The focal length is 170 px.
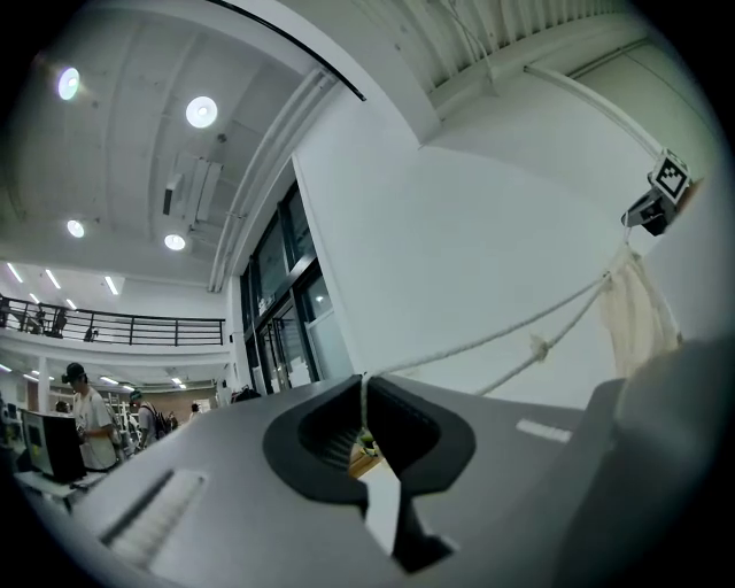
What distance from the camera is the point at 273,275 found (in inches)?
128.31

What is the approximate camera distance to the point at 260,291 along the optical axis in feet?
12.31

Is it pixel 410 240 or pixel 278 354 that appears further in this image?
pixel 278 354

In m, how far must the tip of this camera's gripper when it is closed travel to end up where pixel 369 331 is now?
1.02

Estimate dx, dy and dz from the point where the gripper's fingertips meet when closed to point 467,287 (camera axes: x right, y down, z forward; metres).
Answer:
(0.491, -0.064, 0.644)

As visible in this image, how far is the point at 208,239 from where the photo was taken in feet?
12.70

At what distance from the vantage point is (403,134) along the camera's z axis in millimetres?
1046

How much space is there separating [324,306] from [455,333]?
158.0 centimetres

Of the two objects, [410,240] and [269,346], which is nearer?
[410,240]

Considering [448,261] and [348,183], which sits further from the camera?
[348,183]

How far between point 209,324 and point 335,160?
5.69 m

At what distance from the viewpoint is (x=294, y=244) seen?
271.6 centimetres

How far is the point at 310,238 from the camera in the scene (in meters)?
2.43

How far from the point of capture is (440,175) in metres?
0.87

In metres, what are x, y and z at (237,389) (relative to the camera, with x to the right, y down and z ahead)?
(-3.192, 2.534, 3.434)

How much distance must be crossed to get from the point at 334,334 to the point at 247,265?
4.21 metres

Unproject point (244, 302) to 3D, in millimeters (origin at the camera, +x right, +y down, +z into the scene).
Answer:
(-3343, 358, 4278)

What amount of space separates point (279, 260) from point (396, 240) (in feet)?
9.14

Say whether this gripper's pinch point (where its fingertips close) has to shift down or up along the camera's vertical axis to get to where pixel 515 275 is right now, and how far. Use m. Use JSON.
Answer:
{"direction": "up", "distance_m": 0.119}

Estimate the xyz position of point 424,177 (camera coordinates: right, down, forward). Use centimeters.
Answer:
(37.8, -70.1, 93.3)

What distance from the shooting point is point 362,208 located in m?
1.25

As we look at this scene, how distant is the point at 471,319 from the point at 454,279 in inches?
8.35

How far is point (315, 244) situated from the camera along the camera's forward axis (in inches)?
61.80

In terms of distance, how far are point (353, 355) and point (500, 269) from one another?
1006 millimetres

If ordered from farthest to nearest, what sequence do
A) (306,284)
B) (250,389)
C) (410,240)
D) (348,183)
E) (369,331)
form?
(250,389), (306,284), (348,183), (369,331), (410,240)

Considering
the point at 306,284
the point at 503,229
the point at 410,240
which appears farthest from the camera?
the point at 306,284

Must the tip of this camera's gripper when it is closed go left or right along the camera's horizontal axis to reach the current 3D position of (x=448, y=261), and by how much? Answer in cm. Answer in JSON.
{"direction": "right", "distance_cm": 42.5}
